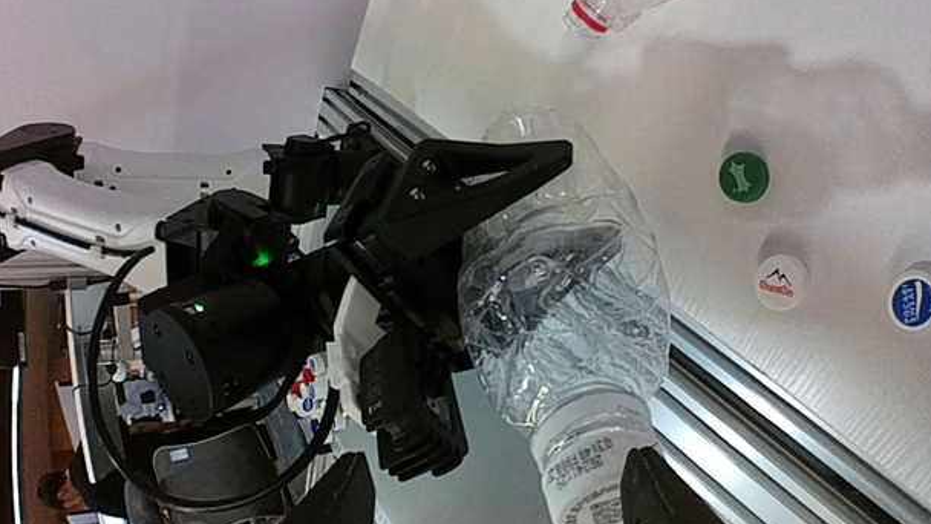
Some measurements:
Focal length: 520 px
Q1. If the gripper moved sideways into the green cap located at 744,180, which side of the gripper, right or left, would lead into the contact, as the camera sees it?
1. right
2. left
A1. 1

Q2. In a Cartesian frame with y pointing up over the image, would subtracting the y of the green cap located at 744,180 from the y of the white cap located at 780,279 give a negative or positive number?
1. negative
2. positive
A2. 1

